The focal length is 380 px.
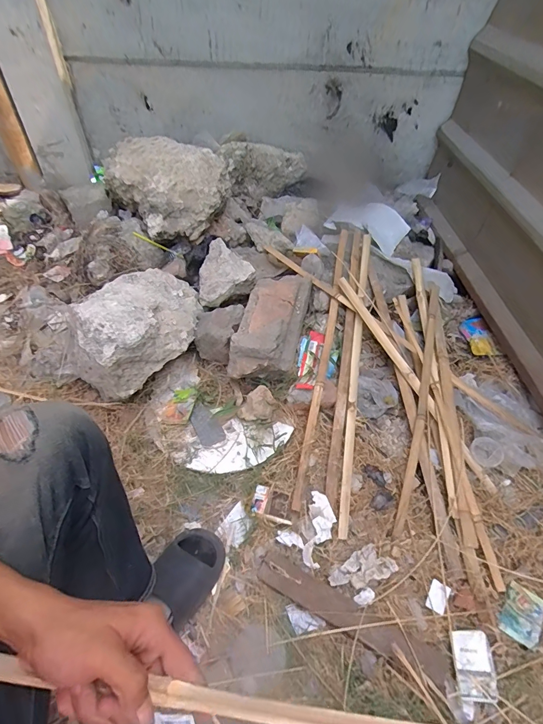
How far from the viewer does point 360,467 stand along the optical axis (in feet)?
2.89

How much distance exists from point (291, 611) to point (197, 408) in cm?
47.6

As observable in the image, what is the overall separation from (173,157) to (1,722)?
1222mm

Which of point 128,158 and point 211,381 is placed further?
point 128,158

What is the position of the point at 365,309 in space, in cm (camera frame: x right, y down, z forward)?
(26.8, -15.0, 106.9)

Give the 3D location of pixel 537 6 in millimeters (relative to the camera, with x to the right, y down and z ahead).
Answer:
(720, -960, 1017)

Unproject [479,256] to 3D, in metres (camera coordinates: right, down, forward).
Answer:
(0.672, -0.342, 1.215)

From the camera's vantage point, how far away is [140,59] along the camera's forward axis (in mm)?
1308

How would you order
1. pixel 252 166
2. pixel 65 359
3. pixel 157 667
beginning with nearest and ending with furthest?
1. pixel 157 667
2. pixel 65 359
3. pixel 252 166

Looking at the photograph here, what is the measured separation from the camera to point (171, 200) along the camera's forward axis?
3.531 ft

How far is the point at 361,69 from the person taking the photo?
1243 mm

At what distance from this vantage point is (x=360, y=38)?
46.60 inches

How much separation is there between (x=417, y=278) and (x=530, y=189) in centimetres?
35.5

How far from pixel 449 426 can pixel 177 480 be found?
644 mm

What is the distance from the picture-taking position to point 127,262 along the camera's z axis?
108.8cm

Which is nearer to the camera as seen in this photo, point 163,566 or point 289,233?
point 163,566

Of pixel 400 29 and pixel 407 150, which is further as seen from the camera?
pixel 407 150

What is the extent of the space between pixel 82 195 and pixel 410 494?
135.5cm

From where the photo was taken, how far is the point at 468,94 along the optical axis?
1.25 metres

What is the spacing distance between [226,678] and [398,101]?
1.69m

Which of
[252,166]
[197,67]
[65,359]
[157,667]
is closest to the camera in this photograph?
[157,667]

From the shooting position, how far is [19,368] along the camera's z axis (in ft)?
3.09

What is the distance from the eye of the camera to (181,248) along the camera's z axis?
1.17 meters
